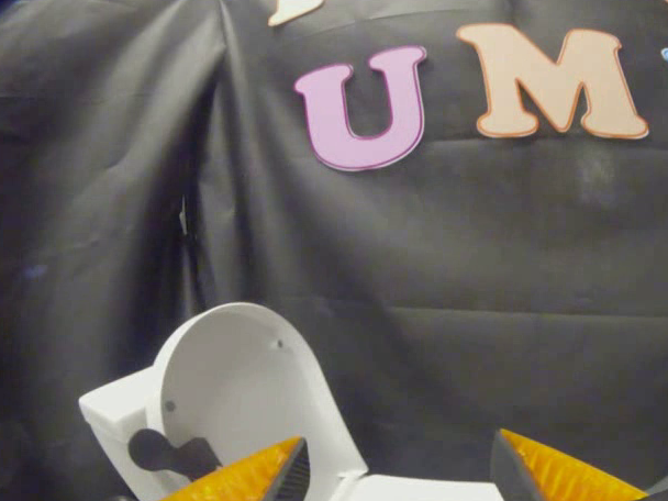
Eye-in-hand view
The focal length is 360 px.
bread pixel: bread not visible
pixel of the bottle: not in this picture
pixel of the black cloth wall: (522, 312)
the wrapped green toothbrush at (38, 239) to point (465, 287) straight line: not in frame
